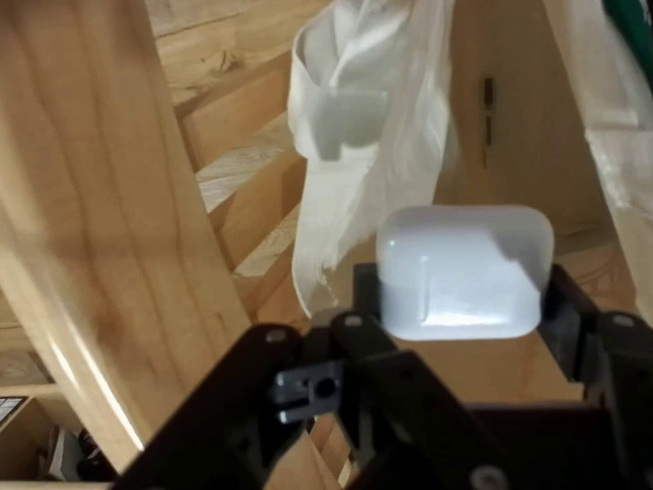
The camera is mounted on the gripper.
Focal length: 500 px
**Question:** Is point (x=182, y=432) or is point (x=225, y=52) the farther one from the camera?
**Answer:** point (x=225, y=52)

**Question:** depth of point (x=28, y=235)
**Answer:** approximately 13.4 centimetres

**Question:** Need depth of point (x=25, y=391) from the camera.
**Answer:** approximately 153.9 centimetres

